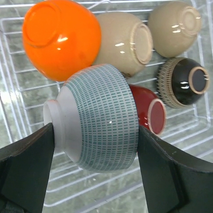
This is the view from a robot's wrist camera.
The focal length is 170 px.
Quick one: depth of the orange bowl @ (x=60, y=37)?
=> The orange bowl @ (x=60, y=37) sits about 20.7 centimetres away.
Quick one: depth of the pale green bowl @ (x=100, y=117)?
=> The pale green bowl @ (x=100, y=117) sits about 13.0 centimetres away.
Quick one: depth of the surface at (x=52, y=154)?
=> The surface at (x=52, y=154) sits about 13.3 centimetres away.
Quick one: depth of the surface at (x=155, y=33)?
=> The surface at (x=155, y=33) sits about 34.2 centimetres away.
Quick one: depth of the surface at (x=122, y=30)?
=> The surface at (x=122, y=30) sits about 23.9 centimetres away.
